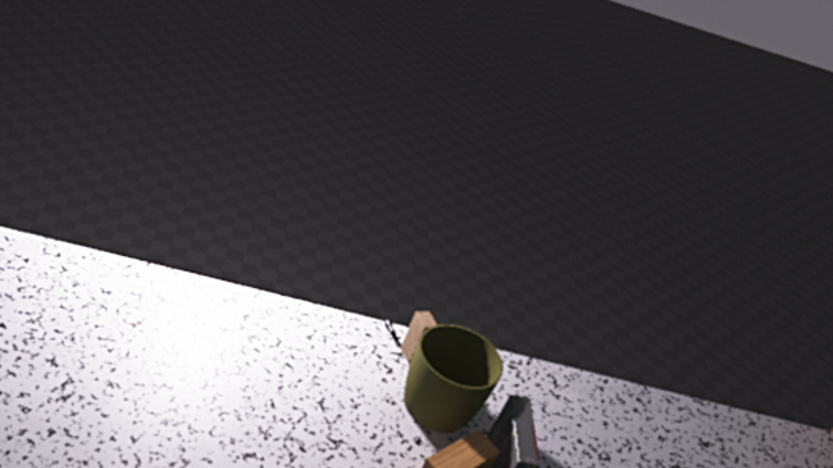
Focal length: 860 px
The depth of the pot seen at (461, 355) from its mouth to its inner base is 0.101 meters.
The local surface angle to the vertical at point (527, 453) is 89 degrees.
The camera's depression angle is 33 degrees.
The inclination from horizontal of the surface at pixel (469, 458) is 1 degree.
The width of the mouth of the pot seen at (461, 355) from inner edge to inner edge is 0.114 meters.
